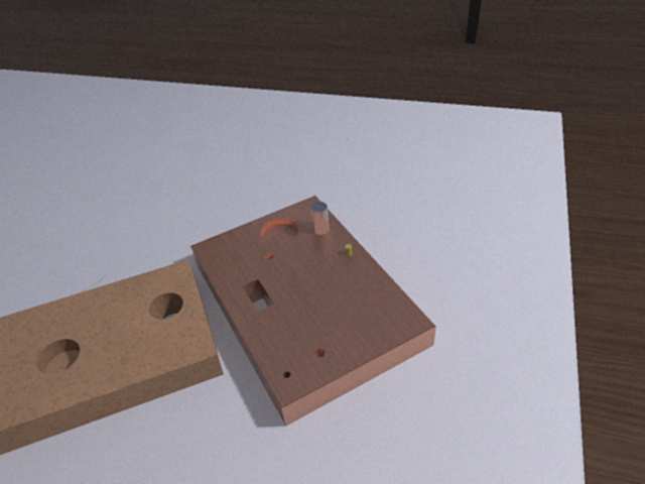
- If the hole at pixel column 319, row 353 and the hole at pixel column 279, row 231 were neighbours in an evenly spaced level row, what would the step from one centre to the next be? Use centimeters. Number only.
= 10.2
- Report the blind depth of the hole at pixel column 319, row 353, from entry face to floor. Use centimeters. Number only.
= 0.4
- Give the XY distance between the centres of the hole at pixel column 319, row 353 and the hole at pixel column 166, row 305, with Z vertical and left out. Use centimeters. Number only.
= 9.9
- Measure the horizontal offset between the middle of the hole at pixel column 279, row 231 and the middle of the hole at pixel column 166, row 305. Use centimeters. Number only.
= 8.9
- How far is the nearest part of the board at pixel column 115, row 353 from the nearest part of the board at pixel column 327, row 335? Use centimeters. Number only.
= 0.5
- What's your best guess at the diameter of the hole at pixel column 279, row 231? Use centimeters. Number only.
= 2.5
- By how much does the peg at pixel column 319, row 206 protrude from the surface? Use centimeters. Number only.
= 2.0
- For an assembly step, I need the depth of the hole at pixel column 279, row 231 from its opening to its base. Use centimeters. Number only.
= 0.4
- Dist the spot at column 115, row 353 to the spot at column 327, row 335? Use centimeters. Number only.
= 11.7
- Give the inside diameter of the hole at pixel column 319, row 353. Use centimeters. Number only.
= 0.6
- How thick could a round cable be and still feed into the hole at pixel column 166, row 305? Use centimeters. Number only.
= 2.0
